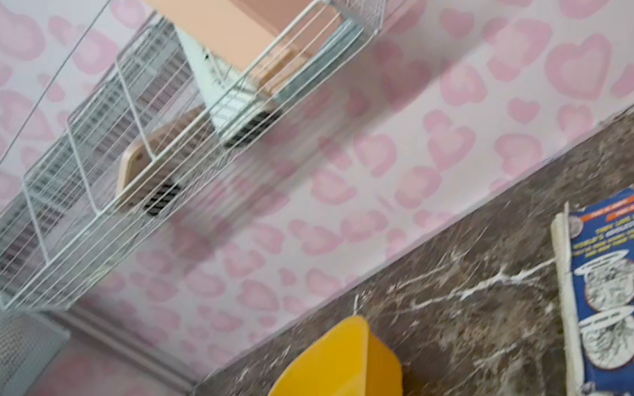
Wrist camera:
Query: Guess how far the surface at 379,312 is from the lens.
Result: 60.0 centimetres
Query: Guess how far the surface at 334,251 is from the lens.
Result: 72.9 centimetres
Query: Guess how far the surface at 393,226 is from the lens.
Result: 66.7 centimetres
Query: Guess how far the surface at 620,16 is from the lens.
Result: 41.0 centimetres
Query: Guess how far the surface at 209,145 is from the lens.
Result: 47.9 centimetres
